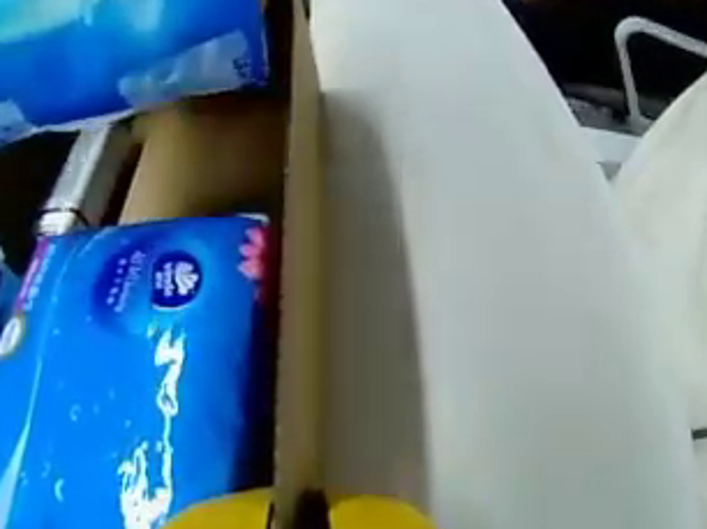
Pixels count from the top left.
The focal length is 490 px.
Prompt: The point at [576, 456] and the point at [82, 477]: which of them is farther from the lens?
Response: point at [576, 456]

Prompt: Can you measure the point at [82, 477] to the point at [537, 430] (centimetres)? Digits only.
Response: 15.2

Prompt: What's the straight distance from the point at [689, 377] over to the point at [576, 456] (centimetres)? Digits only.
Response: 6.8

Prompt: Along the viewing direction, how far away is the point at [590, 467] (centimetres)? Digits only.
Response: 15.4

